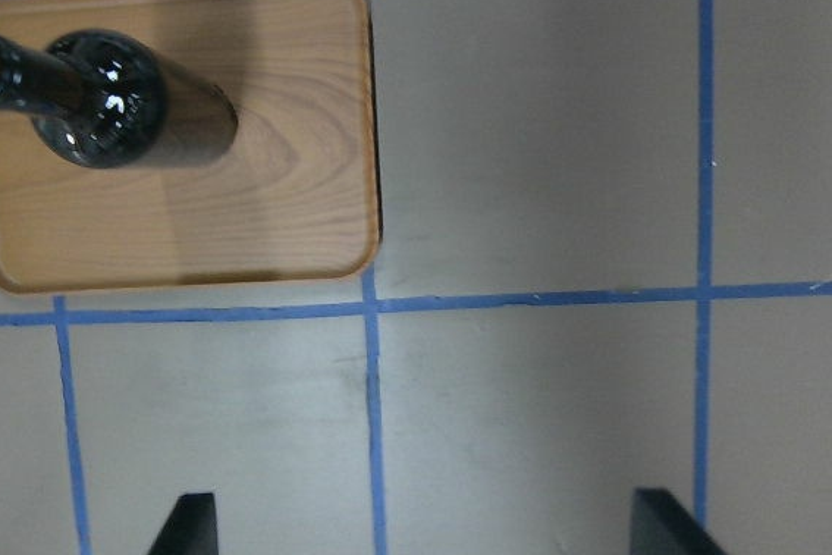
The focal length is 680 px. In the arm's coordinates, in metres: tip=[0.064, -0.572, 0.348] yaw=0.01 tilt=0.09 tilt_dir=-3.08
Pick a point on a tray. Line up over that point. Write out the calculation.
Tray: pixel (279, 209)
Where the gripper would land: (425, 289)
Gap right in the image ≈ -0.108 m
Gap up in the image ≈ 0.060 m
Image right, in the arm's axes = (cos(yaw), sin(yaw)) = (cos(0.01), sin(0.01)) = (1.000, 0.010)
Image up, in the arm's axes = (-sin(yaw), cos(yaw)) = (-0.010, 1.000)
Move = gap right · image right + gap up · image up = -0.108 · (1.000, 0.010) + 0.060 · (-0.010, 1.000) = (-0.109, 0.059) m
Goal = tip + move = (0.064, -0.572) + (-0.109, 0.059) = (-0.045, -0.513) m
Length of the move = √((-0.109)² + 0.059²) = 0.124 m
Already lined up (within 0.02 m)? 0.124 ≥ 0.02, so no
